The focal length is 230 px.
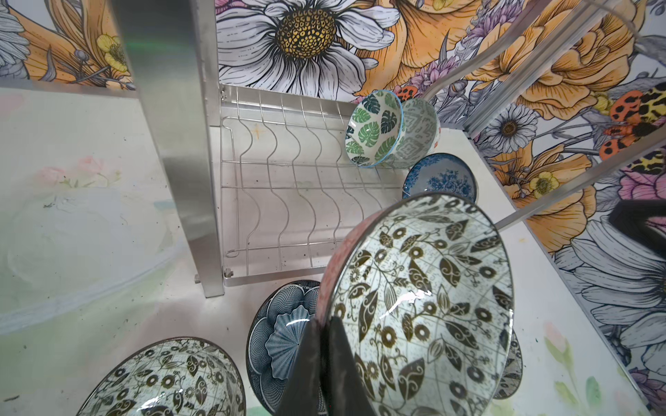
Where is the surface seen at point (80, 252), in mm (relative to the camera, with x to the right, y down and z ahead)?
(-280, 46, 249)

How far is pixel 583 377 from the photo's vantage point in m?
0.408

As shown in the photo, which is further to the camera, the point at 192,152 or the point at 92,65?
the point at 92,65

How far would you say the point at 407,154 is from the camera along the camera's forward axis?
41.0cm

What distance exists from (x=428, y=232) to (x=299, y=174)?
0.290m

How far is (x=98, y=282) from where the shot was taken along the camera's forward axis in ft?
0.800

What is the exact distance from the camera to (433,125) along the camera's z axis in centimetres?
38.2

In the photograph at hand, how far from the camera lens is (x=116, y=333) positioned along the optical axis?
0.231 m

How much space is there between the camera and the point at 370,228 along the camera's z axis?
0.101 m

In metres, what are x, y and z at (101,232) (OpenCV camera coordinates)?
(-0.272, 0.027, 0.265)

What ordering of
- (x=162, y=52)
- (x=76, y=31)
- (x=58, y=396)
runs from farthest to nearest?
(x=76, y=31), (x=58, y=396), (x=162, y=52)

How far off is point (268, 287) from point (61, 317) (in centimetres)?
19.9

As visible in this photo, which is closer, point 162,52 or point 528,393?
point 162,52

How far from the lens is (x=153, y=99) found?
7.5 cm

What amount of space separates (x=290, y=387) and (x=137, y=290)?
282 millimetres

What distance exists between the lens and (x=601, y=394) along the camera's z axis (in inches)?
15.86

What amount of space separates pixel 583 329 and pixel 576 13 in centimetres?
59.7
